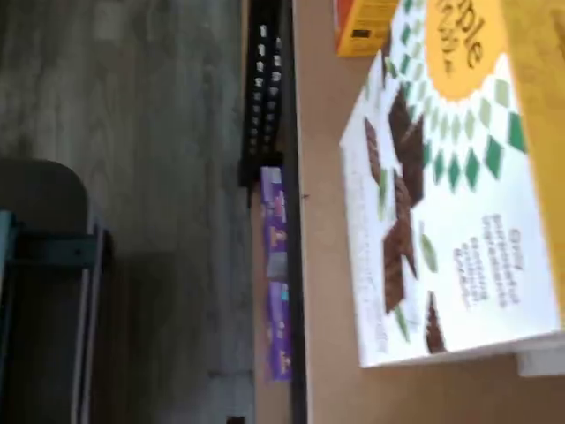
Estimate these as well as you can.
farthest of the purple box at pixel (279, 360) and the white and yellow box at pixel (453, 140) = The purple box.
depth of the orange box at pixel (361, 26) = 33.8 cm.
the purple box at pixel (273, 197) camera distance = 80.8 cm.
